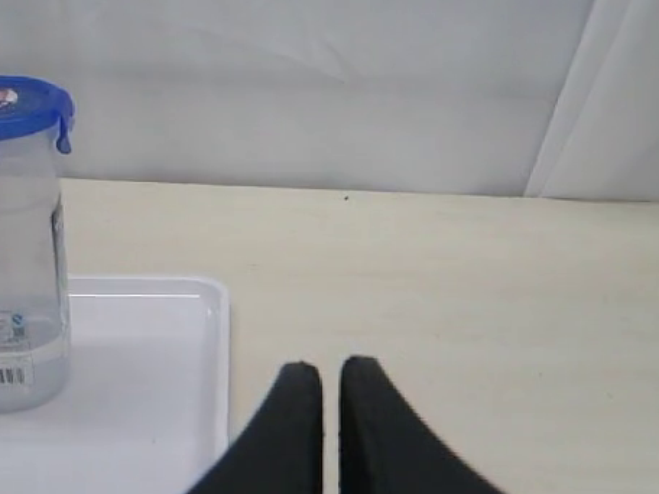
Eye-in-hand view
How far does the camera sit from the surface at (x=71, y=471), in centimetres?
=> 37.4 centimetres
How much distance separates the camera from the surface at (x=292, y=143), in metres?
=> 0.745 metres
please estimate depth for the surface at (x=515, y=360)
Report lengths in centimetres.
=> 50.9 centimetres
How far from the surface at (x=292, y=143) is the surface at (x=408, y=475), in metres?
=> 0.681 metres
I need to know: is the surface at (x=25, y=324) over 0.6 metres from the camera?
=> No
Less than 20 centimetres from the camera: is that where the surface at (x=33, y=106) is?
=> No
